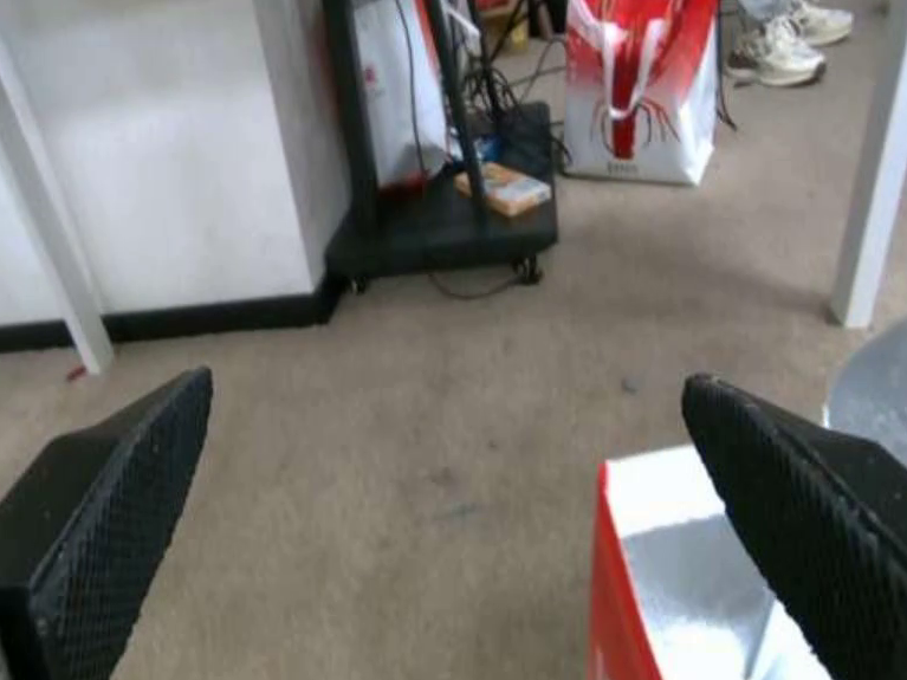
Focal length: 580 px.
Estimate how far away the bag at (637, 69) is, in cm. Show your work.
Physical span ≈ 28.6 cm
Edge pixels: (568, 67), (717, 73)
Apparent span = sqrt((717 - 568)^2 + (73 - 67)^2) = 149 px
Depth = focal length * physical span / apparent span = 580 * 28.6 / 149 = 111.3 cm
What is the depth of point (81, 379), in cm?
104.9
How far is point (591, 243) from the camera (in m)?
1.043
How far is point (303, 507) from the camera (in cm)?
70.0
